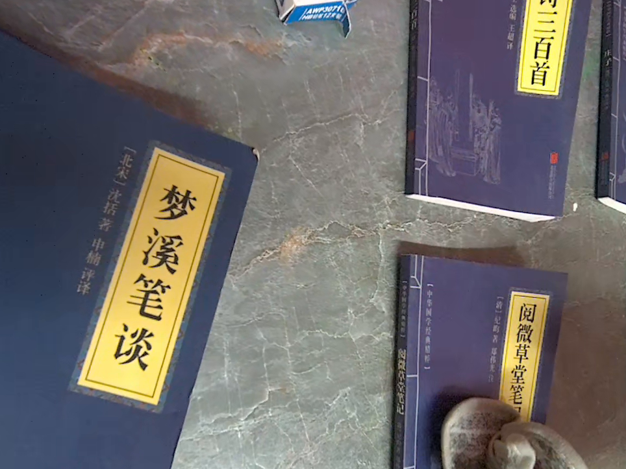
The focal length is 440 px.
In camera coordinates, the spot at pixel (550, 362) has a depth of 32.7 centimetres.
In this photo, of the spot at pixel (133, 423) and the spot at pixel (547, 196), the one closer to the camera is the spot at pixel (133, 423).
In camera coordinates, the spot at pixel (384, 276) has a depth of 27.0 centimetres.
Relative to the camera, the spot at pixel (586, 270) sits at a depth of 38.7 centimetres.
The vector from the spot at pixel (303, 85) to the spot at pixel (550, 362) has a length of 25.3 centimetres.
